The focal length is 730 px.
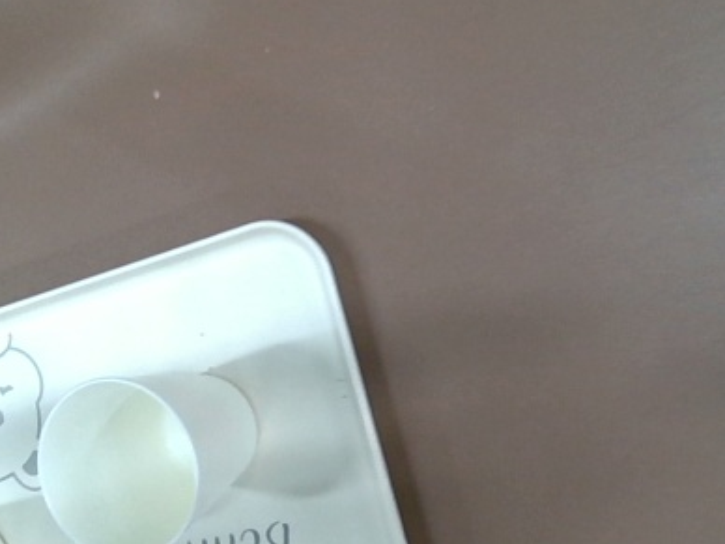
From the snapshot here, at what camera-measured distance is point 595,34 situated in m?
0.322

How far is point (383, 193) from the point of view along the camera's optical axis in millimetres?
348

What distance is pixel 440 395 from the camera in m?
0.341

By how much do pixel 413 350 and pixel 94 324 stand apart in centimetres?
17.5

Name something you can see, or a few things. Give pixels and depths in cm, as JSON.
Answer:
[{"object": "tray", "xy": [324, 402], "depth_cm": 35.4}]

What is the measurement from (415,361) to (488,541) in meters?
0.091

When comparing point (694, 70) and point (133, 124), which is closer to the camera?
point (694, 70)

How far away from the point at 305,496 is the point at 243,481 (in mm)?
34

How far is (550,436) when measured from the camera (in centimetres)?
32.7

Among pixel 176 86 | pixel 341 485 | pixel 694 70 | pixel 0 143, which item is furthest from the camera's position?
pixel 0 143

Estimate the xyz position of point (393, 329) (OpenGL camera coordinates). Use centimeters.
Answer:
(1.5, -2.8, -34.7)

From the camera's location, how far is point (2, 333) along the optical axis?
1.331ft

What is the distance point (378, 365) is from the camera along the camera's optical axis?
13.75 inches

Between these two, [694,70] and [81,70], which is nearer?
[694,70]

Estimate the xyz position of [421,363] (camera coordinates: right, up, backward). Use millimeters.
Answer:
(28, -44, -344)

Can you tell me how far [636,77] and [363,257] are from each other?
0.145 meters

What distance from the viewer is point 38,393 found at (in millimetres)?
400

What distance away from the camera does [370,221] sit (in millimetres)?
350
